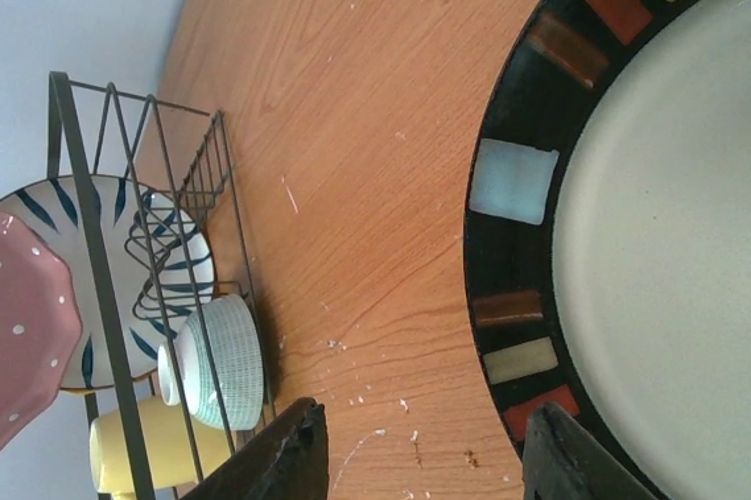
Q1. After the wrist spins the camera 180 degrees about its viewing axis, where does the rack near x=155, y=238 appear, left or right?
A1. Right.

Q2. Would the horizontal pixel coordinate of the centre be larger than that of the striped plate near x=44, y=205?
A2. Yes.

